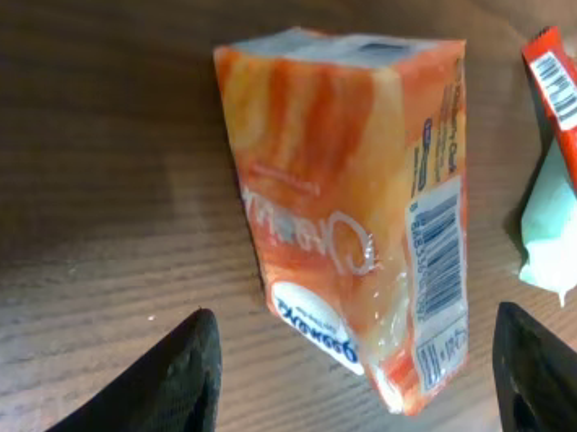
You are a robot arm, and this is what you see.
With the origin at the white barcode label @ [559, 91] and x increasing to the right in the image, is the orange packet @ [343, 104]'s x coordinate negative or positive? Negative.
To shove the white barcode label @ [559, 91] toward the middle of the image, which side of it do you press on, left or right? Right.
If a torch held at the camera lights two identical objects, which ends up lit more strongly, the white barcode label @ [559, 91] or the orange packet @ [343, 104]? The orange packet.
Which would a tape measure from the camera show a smaller reading for, the orange packet @ [343, 104] or the white barcode label @ [559, 91]? The orange packet.
